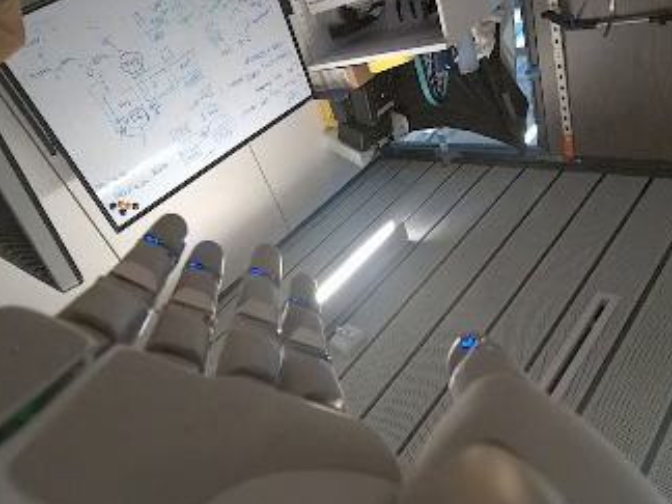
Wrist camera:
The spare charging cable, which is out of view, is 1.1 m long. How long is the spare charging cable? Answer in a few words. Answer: 1.1 m
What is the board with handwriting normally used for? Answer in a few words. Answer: Writing and drawing notes
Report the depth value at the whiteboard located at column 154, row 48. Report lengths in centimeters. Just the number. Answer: 185
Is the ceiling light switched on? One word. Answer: Yes
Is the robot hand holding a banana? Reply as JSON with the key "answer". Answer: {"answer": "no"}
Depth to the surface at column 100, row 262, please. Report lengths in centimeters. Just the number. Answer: 207
